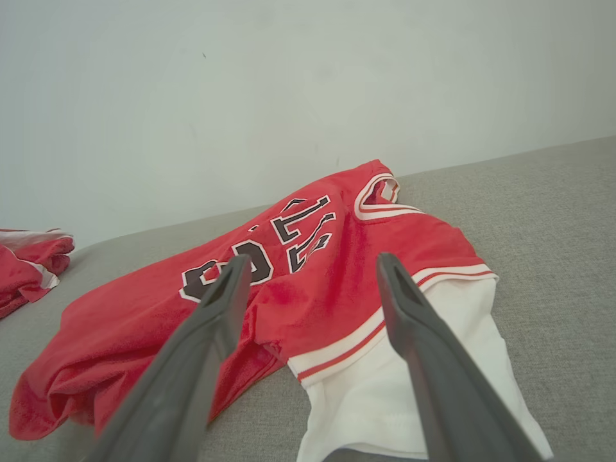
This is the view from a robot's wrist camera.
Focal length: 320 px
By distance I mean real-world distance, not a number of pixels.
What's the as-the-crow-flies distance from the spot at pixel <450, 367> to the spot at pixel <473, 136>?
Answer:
59.3 cm.
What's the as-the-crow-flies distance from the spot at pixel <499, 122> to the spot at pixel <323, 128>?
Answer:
31.4 cm.
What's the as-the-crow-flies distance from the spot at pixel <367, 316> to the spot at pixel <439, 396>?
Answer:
15.9 cm.
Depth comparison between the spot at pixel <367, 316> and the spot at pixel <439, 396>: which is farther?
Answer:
The spot at pixel <367, 316>.
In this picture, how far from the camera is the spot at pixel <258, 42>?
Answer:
57.8 cm.
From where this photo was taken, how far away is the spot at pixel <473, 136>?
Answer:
55.7 cm.
